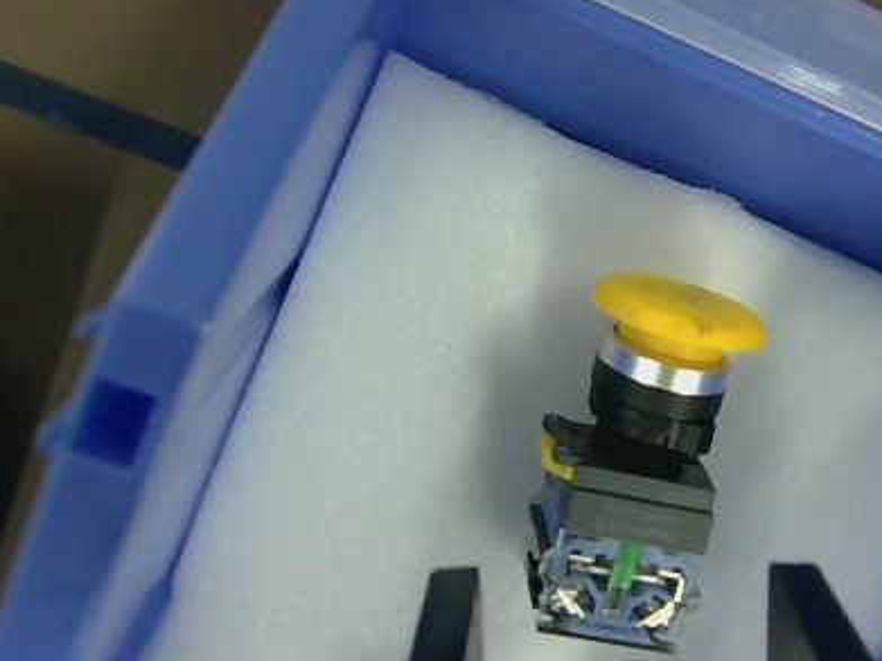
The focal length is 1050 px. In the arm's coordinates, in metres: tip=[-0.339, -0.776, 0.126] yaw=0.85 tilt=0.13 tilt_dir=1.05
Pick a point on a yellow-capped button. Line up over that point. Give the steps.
Yellow-capped button: at (673, 321)
Where the gripper would land: (569, 506)
Error right in the picture ≈ 0.023 m
Error up in the picture ≈ 0.037 m
Picture right, in the arm's axes = (cos(yaw), sin(yaw)) = (cos(0.85), sin(0.85)) = (0.660, 0.751)
Picture up, in the arm's axes = (-sin(yaw), cos(yaw)) = (-0.751, 0.660)
Move = error right × picture right + error up × picture up = 0.023 × (0.660, 0.751) + 0.037 × (-0.751, 0.660) = (-0.013, 0.042) m
New position = tip + move = (-0.339, -0.776) + (-0.013, 0.042) = (-0.352, -0.734) m
Distance to move = √((-0.013)² + 0.042²) = 0.044 m
Lined up already (within 0.02 m)? 0.044 ≥ 0.02, so no
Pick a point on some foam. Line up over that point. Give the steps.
Foam: at (438, 321)
Where the gripper would land: (569, 506)
Error right in the picture ≈ -0.025 m
Error up in the picture ≈ 0.034 m
Picture right, in the arm's axes = (cos(yaw), sin(yaw)) = (cos(0.85), sin(0.85)) = (0.660, 0.751)
Picture up, in the arm's axes = (-sin(yaw), cos(yaw)) = (-0.751, 0.660)
Move = error right × picture right + error up × picture up = -0.025 × (0.660, 0.751) + 0.034 × (-0.751, 0.660) = (-0.042, 0.004) m
New position = tip + move = (-0.339, -0.776) + (-0.042, 0.004) = (-0.381, -0.772) m
Distance to move = √((-0.042)² + 0.004²) = 0.042 m
Lined up already (within 0.02 m)? 0.042 ≥ 0.02, so no
